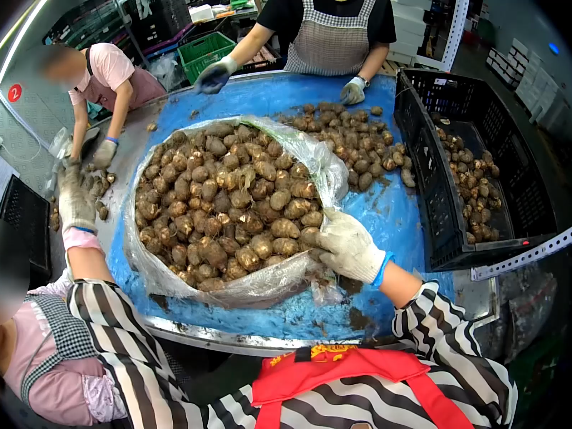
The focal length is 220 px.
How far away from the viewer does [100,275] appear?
0.732ft

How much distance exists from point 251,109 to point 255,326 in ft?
2.598

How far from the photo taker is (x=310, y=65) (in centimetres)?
76.6

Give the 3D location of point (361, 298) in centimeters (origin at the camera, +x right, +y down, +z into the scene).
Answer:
(18.8, 20.7, 49.2)

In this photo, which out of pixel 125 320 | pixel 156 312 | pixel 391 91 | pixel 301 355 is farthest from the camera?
pixel 391 91

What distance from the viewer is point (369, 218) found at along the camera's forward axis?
0.576 m

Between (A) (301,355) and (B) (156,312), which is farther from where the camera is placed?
(B) (156,312)

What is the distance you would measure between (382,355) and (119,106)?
122.4cm

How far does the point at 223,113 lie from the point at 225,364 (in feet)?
4.396

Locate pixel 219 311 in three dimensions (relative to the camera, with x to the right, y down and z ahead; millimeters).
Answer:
(-171, 250, 505)

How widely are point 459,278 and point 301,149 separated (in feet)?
1.912

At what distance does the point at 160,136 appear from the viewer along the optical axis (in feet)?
2.721

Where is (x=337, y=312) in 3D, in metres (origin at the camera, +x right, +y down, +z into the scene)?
(0.126, 0.238, 0.484)

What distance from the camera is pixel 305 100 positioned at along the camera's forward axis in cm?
79.9

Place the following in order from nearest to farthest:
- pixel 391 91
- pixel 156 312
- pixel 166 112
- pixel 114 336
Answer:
pixel 114 336 < pixel 156 312 < pixel 391 91 < pixel 166 112

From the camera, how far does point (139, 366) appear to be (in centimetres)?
17.1

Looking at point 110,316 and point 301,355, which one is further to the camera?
point 301,355

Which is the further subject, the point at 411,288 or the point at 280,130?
the point at 280,130

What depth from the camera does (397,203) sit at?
0.576 metres

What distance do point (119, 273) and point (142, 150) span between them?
0.563m

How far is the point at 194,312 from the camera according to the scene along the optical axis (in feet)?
1.651

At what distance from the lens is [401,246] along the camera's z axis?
1.761 feet

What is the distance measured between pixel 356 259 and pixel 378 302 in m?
0.245
